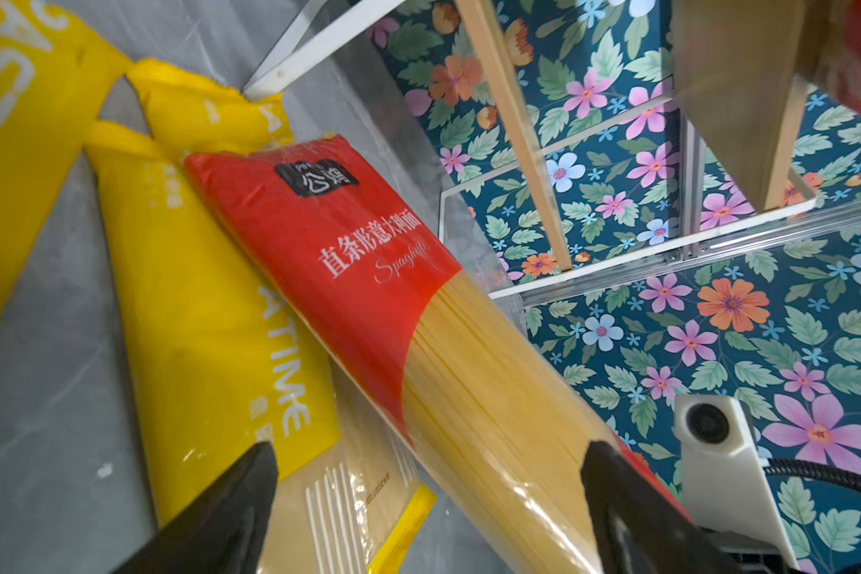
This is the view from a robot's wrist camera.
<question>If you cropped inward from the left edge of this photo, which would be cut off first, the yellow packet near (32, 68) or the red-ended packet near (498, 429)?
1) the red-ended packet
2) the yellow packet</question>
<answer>2) the yellow packet</answer>
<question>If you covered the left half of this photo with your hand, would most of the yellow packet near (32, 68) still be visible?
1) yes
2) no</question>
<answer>2) no</answer>
